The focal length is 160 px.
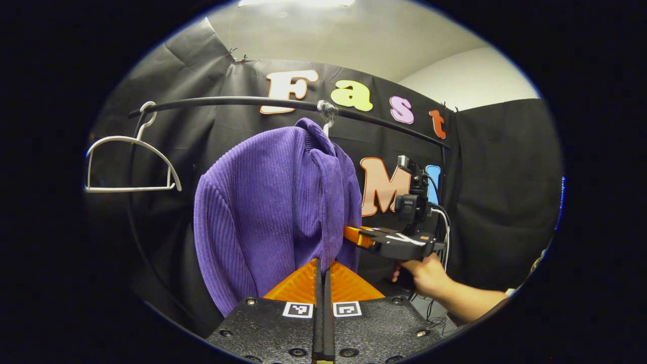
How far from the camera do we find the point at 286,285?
0.294ft

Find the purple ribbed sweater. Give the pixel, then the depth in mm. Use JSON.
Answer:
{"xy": [273, 202], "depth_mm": 144}

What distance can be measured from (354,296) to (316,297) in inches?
0.94

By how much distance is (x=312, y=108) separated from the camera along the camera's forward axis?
0.250m

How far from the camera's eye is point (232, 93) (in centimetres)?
56.9

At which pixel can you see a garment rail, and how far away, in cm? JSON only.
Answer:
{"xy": [242, 102], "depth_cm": 20.5}

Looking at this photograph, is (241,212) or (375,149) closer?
(241,212)

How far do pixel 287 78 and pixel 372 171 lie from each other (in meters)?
0.651

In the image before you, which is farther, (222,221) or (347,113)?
(347,113)

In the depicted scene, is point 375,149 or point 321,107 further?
point 375,149

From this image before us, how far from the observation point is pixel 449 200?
65.7 centimetres

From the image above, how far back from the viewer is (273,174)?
146 mm

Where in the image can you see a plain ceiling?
[353, 36]

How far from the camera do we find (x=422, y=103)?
76.0 centimetres

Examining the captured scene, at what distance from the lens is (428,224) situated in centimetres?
73.2

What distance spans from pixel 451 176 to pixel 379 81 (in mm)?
726

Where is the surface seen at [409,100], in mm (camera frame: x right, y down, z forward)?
(514, -569, 743)

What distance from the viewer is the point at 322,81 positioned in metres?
0.662

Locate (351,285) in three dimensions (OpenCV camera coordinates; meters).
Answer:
(0.020, 0.081, 0.092)

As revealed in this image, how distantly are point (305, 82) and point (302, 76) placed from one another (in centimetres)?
4.7

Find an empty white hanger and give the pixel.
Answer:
(129, 167)
